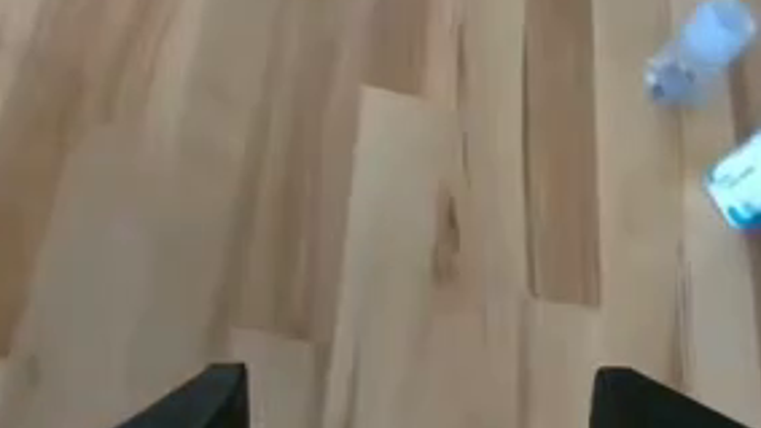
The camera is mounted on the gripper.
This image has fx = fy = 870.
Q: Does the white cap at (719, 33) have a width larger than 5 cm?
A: nope
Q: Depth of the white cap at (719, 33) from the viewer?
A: Roughly 44.5 cm.
